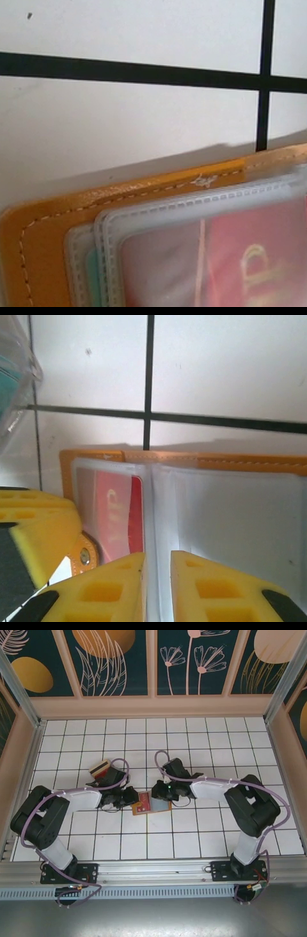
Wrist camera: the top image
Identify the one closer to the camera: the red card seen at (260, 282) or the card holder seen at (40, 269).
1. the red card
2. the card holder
2. the card holder
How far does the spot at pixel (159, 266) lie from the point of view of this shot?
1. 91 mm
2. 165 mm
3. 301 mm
1. 91 mm
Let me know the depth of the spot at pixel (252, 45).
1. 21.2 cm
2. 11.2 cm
2. 11.2 cm
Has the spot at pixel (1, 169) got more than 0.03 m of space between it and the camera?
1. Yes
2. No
1. Yes
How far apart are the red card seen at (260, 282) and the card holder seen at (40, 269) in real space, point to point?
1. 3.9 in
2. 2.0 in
2. 2.0 in
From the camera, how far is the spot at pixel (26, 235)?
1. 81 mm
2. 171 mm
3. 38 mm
1. 81 mm
